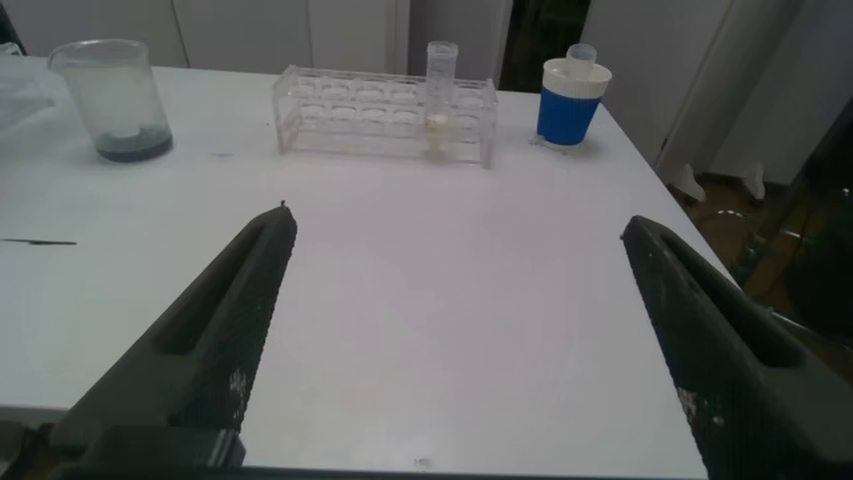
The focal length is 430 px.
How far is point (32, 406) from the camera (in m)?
0.249
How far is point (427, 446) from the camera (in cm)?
24.8
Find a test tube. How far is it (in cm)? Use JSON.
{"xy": [443, 51], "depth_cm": 43.9}
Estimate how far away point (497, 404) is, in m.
0.270
